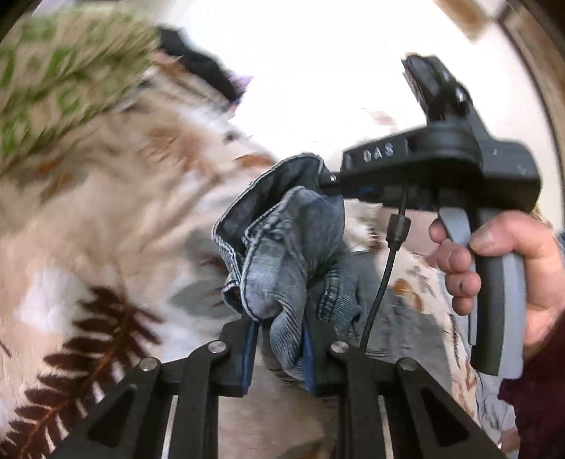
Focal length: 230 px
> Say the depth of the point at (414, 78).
9.2 centimeters from the camera.
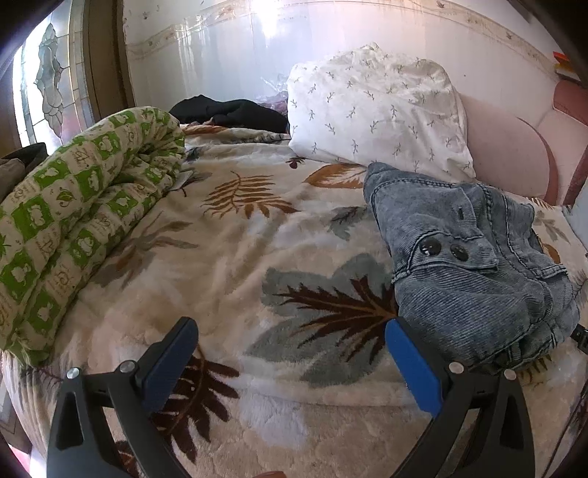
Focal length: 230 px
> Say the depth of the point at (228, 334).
15.0 centimeters from the camera.
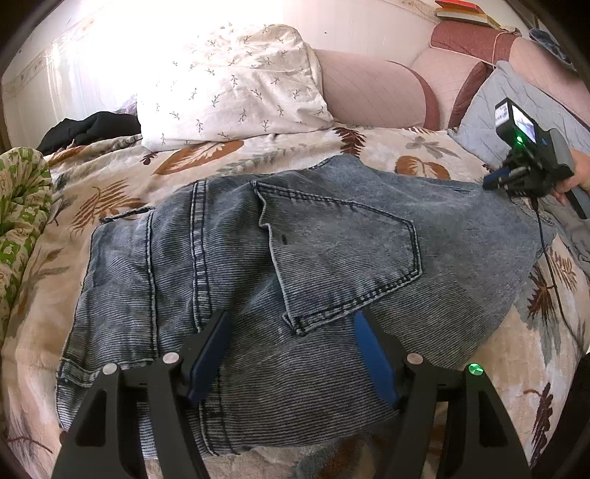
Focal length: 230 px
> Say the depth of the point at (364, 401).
8.5 centimeters from the camera.
